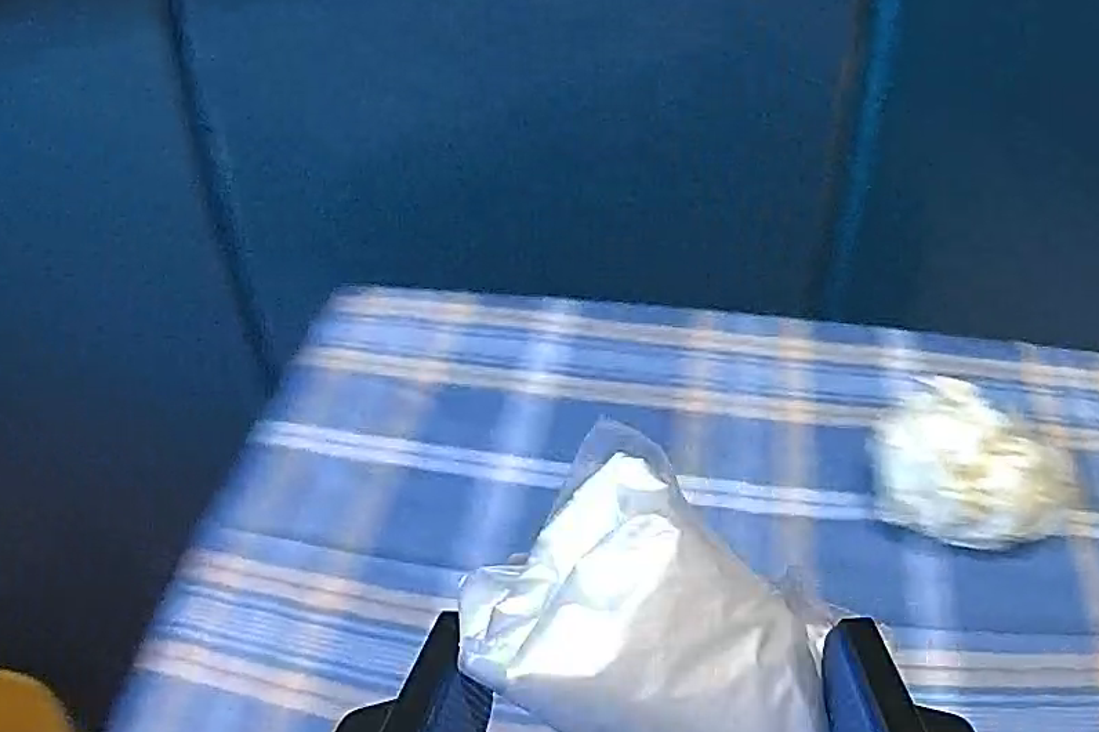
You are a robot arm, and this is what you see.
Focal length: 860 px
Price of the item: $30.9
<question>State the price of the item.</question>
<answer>$30.9</answer>
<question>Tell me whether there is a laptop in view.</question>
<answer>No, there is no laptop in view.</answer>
<question>will need to grip the crumpled paper ball at <967, 466>, how wide is it</question>
<answer>5.0cm.</answer>
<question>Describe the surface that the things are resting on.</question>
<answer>It is a flat surface covered with a blue plaid cloth that has white and pale orange stripes.</answer>
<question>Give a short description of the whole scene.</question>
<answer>A gripper with two dark jaws is around a white plastic bag above a blue plaid cloth. A crumpled whitish ball lies on the cloth to the right, and a dark blue backdrop fills the area behind. A bit of something yellow-orange shows in the bottom left corner.</answer>
